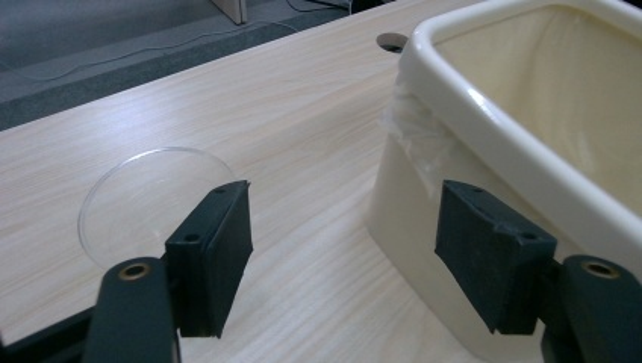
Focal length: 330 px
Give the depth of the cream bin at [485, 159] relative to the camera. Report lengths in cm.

Roughly 12.4 cm.

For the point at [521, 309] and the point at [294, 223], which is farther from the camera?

The point at [294, 223].

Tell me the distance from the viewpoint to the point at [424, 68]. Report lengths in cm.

Roughly 13.4 cm.

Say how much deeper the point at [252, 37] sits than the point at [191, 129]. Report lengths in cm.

Roughly 128.0 cm.

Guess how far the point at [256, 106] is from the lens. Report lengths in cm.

Roughly 33.5 cm.

